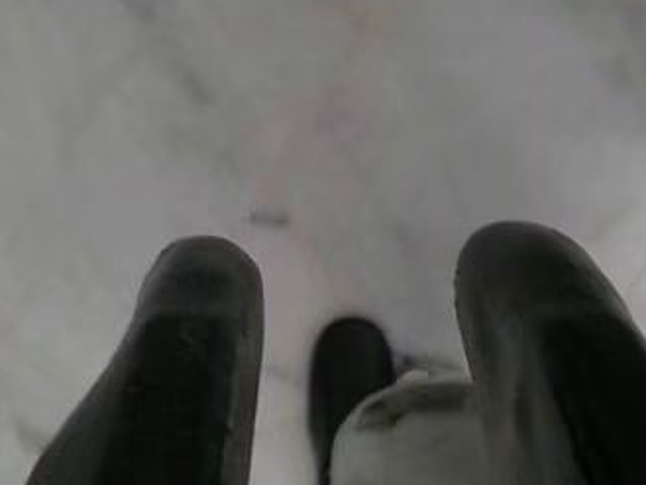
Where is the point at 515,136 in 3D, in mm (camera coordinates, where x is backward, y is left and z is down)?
(-656, -159, -89)

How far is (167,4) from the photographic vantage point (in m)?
0.651

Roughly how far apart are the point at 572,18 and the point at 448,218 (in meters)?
0.198

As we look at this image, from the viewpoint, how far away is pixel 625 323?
0.262ft

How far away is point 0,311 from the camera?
64.2 centimetres

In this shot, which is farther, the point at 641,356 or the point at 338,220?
the point at 338,220

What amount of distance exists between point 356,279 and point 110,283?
0.656 ft

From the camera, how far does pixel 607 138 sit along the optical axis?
0.659 m

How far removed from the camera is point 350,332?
641 mm

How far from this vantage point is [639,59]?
0.661m

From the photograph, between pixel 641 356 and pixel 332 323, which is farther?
pixel 332 323

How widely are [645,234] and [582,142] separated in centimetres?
9.2

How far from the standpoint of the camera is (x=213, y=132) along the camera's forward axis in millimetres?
648

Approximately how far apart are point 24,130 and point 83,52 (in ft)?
0.266

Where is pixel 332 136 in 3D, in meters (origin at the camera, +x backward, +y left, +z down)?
(-0.650, -0.008, -0.088)

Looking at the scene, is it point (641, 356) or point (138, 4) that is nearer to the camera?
point (641, 356)

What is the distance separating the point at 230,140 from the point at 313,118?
7.0cm

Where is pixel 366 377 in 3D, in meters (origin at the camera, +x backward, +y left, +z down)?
(-0.623, -0.034, 0.105)

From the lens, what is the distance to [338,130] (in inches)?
25.60

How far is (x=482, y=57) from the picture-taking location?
2.153ft

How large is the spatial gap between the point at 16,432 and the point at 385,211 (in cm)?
35.0
